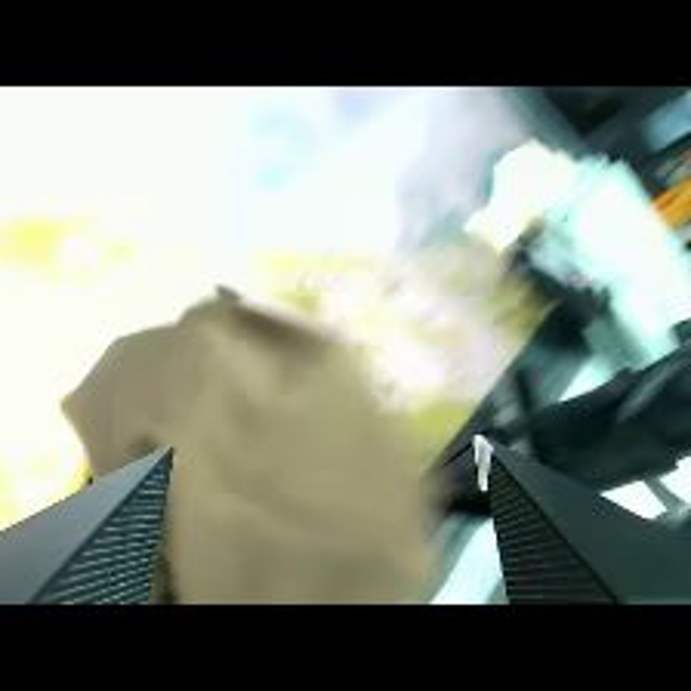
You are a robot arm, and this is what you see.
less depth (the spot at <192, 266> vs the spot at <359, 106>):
spot at <192, 266>
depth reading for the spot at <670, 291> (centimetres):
90
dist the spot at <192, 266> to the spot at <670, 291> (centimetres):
59
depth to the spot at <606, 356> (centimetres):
89
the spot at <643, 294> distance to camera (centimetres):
87
